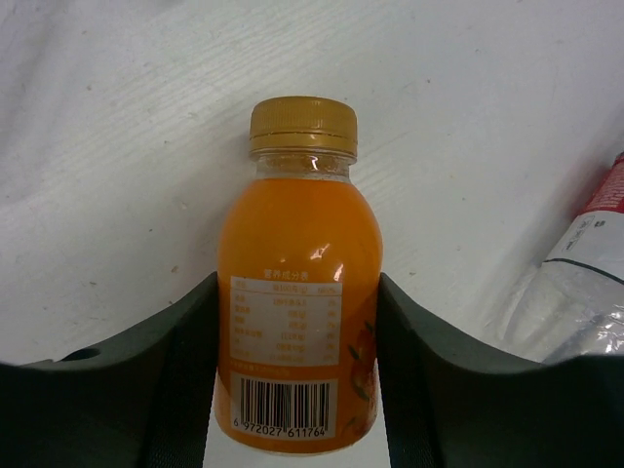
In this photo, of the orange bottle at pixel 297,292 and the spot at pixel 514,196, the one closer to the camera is the orange bottle at pixel 297,292.
